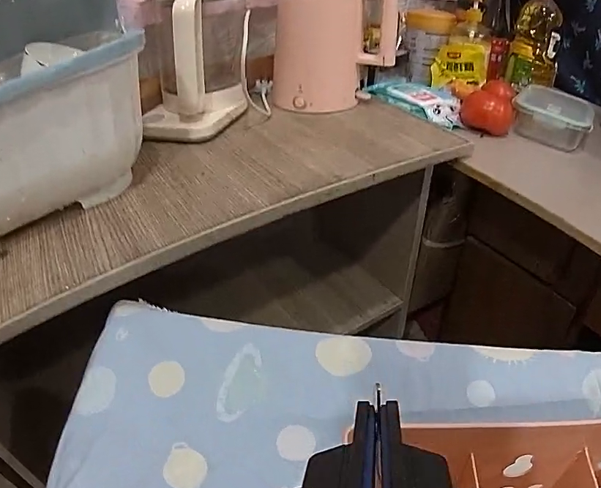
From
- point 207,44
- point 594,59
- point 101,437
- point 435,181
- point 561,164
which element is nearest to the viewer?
point 101,437

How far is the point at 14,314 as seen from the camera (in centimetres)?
36.7

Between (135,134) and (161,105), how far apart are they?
0.22 metres

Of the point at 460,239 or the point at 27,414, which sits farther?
the point at 460,239

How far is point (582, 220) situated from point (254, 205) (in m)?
0.43

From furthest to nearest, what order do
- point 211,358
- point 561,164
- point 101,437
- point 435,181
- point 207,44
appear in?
point 435,181
point 561,164
point 207,44
point 211,358
point 101,437

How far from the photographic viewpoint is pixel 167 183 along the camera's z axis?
0.54 m

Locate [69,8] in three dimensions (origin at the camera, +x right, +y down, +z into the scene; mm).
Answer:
(-327, -326, 500)

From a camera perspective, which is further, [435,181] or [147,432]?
[435,181]

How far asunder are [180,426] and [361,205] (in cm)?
61.6

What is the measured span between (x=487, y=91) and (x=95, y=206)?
0.66 meters

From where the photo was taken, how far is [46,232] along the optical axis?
1.544 feet

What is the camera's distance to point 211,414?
1.120 ft

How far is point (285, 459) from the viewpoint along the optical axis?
1.021 feet

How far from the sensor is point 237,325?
40.8 centimetres

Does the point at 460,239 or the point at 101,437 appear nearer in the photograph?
the point at 101,437

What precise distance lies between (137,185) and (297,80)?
0.32m

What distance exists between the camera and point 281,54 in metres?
0.70

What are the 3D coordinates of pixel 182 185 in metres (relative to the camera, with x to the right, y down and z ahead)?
(-0.144, -0.072, 0.535)

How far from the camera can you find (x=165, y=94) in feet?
2.19

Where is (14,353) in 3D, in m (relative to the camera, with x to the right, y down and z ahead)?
(-0.580, 0.192, 0.749)

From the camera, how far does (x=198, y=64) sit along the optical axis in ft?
1.90

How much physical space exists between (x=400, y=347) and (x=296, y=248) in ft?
2.09
